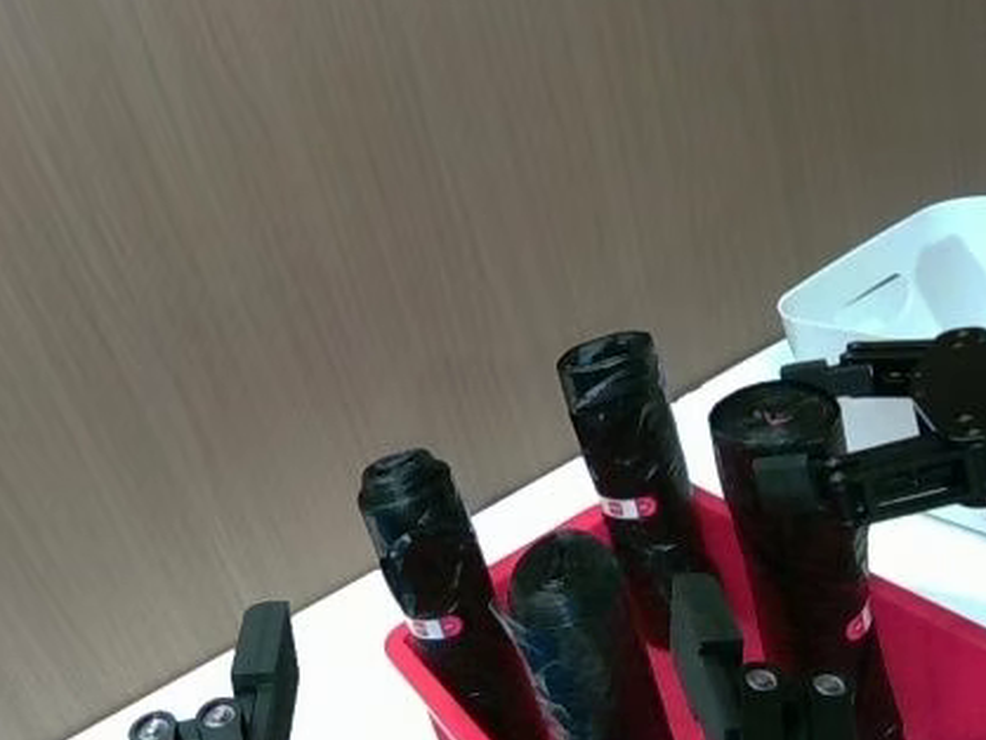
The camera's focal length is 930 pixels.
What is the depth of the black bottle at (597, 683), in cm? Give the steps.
Physical span ≈ 3.9 cm
Edges: (539, 700), (650, 668)
Span in pixels = √((650 - 539)² + (700 - 668)²) = 116 px
Depth = focal length × physical span / span in pixels = 930 × 3.9 / 116 = 31.3 cm
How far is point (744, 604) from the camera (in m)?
0.459
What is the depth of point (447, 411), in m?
0.627
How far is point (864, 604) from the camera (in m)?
0.353
